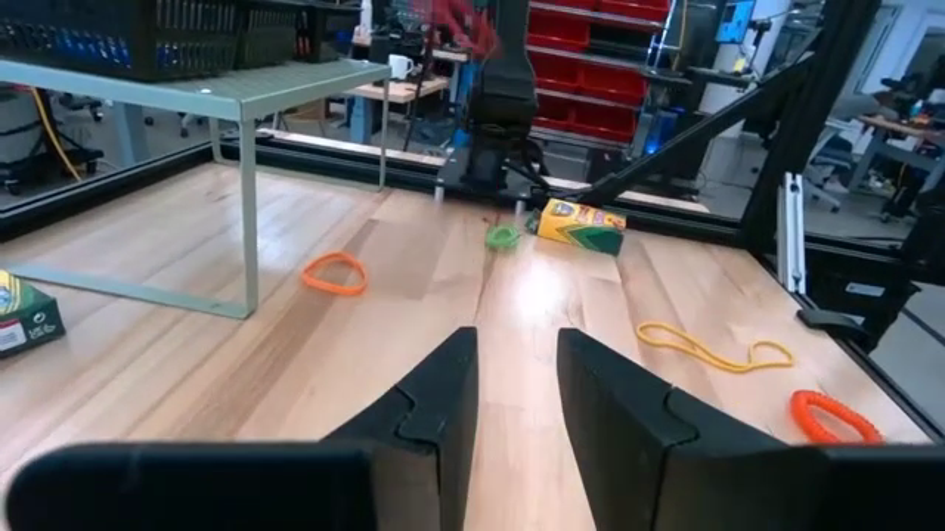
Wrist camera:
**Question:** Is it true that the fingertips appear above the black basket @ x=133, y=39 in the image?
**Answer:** No.

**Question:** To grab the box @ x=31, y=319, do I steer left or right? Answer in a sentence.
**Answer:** The box @ x=31, y=319 lies to the gripper's left.

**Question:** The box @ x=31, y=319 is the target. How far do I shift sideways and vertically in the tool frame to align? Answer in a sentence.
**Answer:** To line the gripper up with the box @ x=31, y=319 in its own frame, it should move 27.4 centimetres to the left and 6.8 centimetres down.

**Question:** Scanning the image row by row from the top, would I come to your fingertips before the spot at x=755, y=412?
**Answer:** Yes.

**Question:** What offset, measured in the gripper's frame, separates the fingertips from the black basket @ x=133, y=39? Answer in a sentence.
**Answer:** Along the gripper's own axes, the black basket @ x=133, y=39 is offset from the fingertips by 20.2 centimetres to the left, 8.6 centimetres up and 19.4 centimetres forward.

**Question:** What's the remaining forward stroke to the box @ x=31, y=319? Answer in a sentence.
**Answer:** For the fingertips to be even with the box @ x=31, y=319, the arm must advance 15.6 centimetres.

